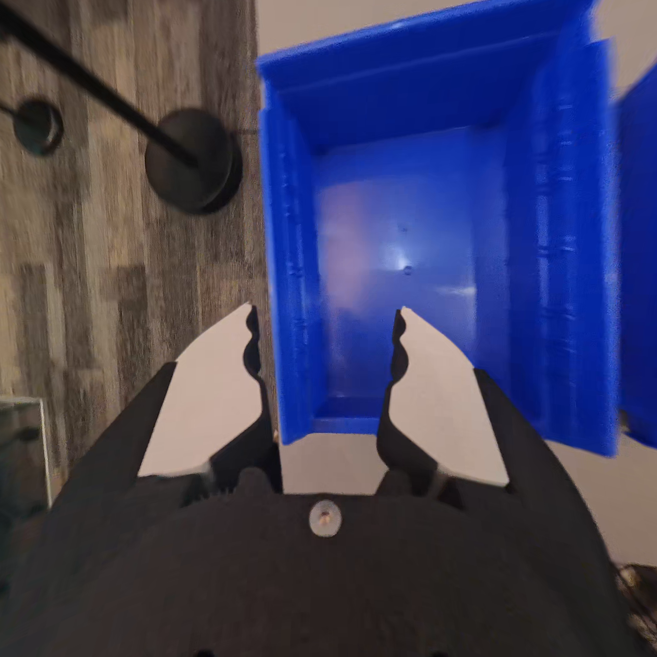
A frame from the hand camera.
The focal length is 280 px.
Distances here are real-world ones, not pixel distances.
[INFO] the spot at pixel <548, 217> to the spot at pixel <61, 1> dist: 209 cm
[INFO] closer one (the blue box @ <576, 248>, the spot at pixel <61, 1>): the blue box @ <576, 248>
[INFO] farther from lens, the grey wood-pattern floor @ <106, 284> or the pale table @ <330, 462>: the grey wood-pattern floor
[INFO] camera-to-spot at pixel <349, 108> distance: 23 cm
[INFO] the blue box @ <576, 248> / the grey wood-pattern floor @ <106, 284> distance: 158 cm
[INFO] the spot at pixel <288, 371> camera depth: 22 cm
